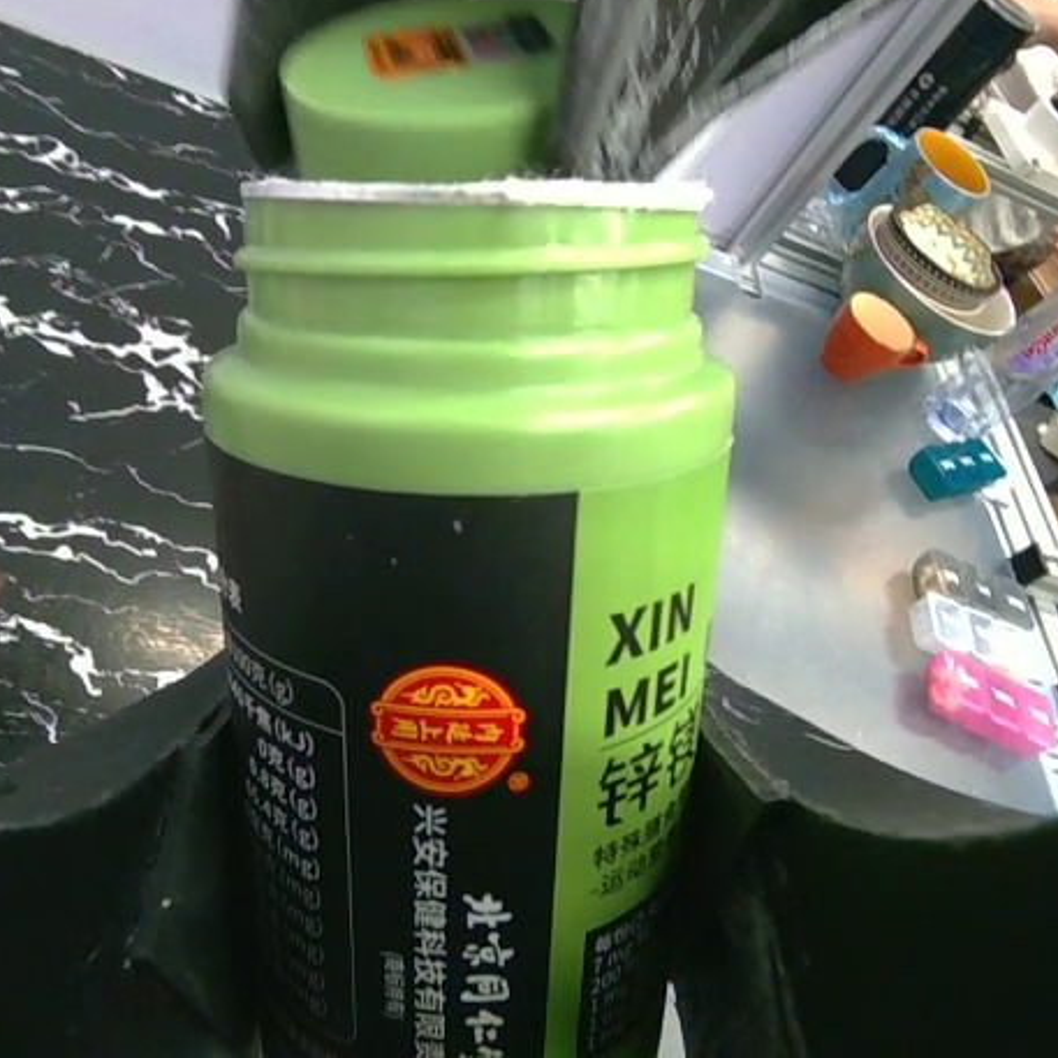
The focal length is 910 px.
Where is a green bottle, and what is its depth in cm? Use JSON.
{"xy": [468, 410], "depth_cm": 6.5}
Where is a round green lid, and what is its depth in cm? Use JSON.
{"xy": [434, 86], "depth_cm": 9.5}
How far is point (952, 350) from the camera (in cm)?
75.0
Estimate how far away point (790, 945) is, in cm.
7.0
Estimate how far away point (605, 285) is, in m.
0.067
